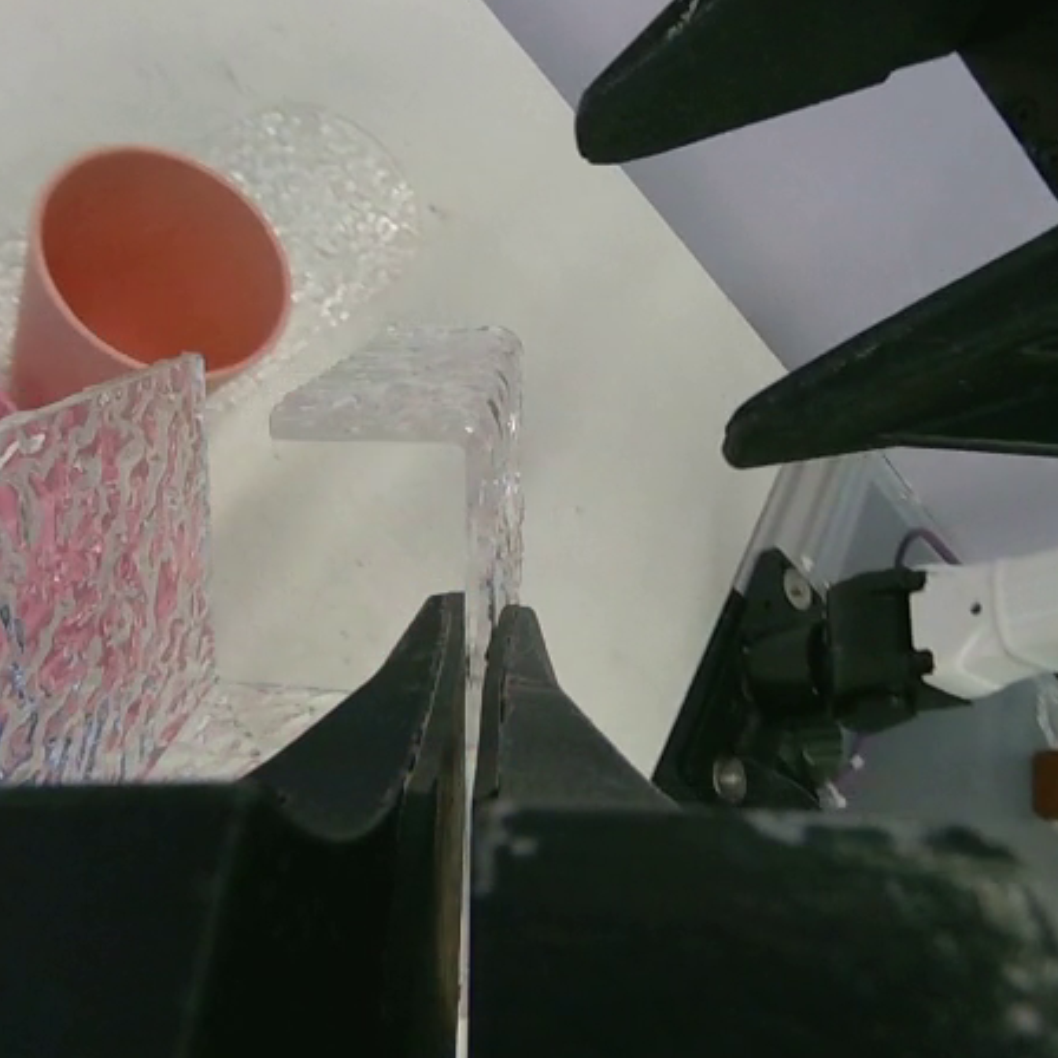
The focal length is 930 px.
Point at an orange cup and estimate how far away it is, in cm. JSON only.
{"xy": [152, 268], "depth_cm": 37.2}
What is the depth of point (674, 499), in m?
0.64
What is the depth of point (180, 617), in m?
0.20
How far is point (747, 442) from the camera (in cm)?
13.0
